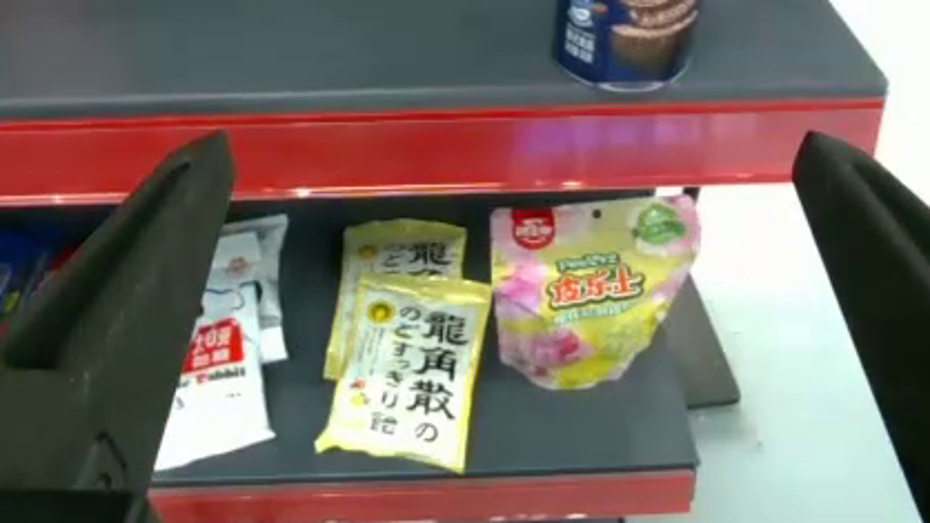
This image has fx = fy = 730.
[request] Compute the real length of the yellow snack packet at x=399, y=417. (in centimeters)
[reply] Somewhere around 17.5 centimeters.
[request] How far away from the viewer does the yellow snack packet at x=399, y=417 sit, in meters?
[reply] The camera is 0.654 meters from the yellow snack packet at x=399, y=417.
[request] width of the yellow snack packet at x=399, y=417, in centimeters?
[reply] roughly 12.0 centimeters
